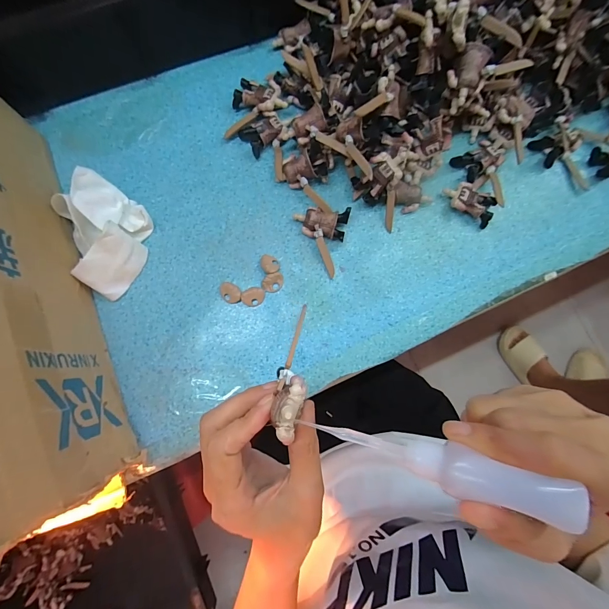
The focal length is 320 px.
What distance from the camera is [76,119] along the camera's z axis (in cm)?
36.8

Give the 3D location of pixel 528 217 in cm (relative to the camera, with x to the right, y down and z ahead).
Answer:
(26.0, -10.1, 37.1)

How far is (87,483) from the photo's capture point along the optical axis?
21.9 cm

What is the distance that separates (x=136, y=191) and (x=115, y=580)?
26.19 inches

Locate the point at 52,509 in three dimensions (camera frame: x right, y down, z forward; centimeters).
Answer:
(-14.4, 11.7, 18.2)

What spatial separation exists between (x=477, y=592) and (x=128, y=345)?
0.355 metres

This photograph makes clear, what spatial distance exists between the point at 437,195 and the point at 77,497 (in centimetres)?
42.1

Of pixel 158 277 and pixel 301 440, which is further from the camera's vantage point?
pixel 158 277

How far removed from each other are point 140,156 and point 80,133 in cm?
7.6

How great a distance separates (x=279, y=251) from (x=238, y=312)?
3.17 inches

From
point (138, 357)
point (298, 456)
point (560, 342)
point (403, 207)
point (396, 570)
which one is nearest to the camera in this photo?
point (298, 456)

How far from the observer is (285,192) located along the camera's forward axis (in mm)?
364

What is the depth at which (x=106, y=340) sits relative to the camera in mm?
333

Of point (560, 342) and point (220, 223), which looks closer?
point (220, 223)

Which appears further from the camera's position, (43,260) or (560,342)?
(560,342)

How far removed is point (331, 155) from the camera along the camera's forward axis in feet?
1.175

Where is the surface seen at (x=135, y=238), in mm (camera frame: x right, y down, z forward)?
(-181, -71, 342)

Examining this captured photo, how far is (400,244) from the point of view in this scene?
0.363 metres

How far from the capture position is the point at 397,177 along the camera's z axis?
328mm

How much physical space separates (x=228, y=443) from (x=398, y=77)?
1.271 feet

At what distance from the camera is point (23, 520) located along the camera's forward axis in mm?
165

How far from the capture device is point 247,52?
388mm

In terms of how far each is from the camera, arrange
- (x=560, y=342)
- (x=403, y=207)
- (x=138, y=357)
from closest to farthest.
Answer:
(x=138, y=357) < (x=403, y=207) < (x=560, y=342)
